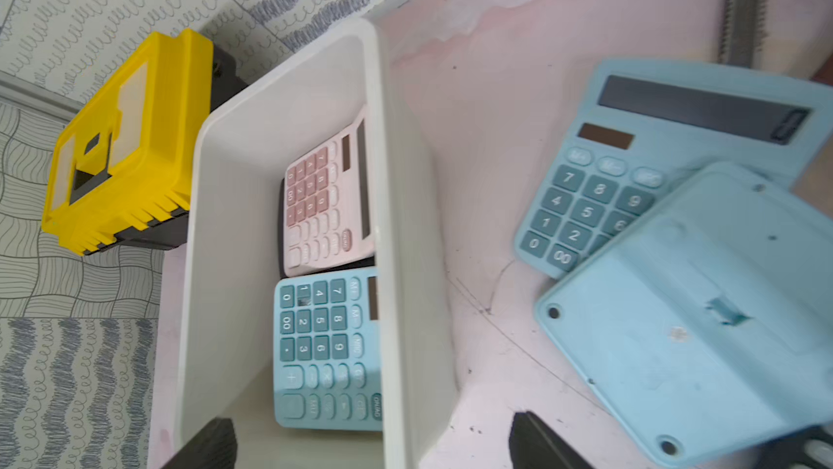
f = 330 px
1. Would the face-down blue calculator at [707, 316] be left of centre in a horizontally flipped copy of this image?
yes
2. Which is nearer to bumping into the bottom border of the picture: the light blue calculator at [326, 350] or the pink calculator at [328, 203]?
the light blue calculator
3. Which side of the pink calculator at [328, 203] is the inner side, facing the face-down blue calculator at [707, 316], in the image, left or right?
right
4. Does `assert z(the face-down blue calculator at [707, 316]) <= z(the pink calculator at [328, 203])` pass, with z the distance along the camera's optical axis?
yes
